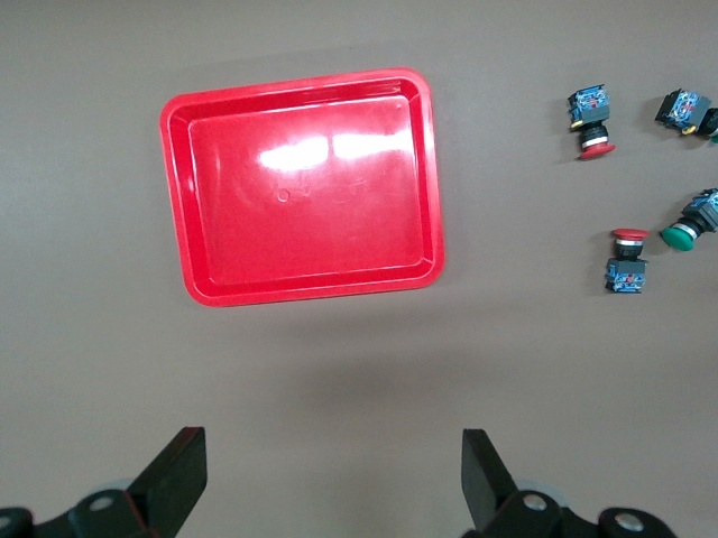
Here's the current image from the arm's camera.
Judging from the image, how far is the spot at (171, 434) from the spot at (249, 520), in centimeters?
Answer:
17.2 cm.
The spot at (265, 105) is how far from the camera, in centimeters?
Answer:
53.9 cm.
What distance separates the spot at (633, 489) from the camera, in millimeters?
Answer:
602 mm.
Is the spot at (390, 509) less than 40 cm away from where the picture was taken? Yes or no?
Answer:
No.
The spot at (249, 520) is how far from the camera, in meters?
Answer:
0.633 m.
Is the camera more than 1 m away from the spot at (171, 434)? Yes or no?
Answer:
No.
